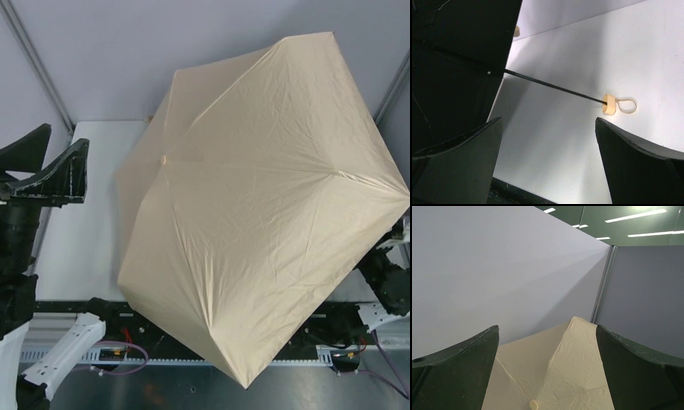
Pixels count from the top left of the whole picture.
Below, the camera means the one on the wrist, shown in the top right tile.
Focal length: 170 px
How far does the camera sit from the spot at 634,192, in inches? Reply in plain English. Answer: From where the picture was taken, the spot at 634,192 is about 3.3 inches away.
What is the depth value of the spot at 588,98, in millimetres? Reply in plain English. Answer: From the lens, the spot at 588,98 is about 431 millimetres away.
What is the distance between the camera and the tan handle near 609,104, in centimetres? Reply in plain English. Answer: From where the picture was taken, the tan handle near 609,104 is about 42.7 centimetres away.
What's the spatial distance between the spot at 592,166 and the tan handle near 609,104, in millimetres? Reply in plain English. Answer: Measured point to point, the spot at 592,166 and the tan handle near 609,104 are 159 millimetres apart.
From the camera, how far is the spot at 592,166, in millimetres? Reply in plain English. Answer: The distance from the camera to the spot at 592,166 is 377 millimetres.
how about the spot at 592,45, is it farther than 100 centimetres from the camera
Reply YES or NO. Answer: NO
